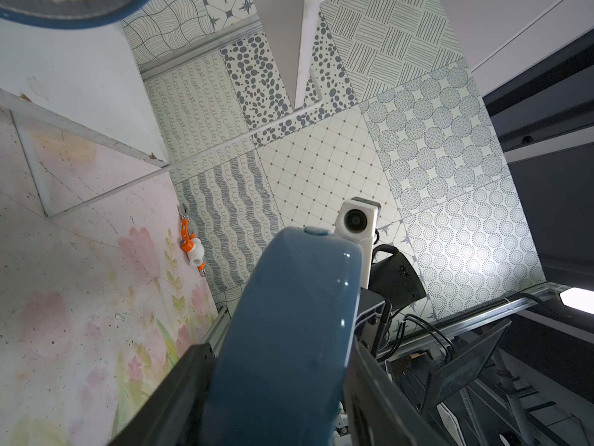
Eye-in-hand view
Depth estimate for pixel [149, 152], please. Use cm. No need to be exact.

24 cm or so.

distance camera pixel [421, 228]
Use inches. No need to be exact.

It's roughly 31 in from the lens.

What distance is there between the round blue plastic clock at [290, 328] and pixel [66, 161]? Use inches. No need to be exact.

About 17 in apart.

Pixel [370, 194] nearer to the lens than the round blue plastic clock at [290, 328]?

No

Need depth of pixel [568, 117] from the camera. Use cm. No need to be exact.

It's about 227 cm away.

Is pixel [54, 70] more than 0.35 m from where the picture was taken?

No

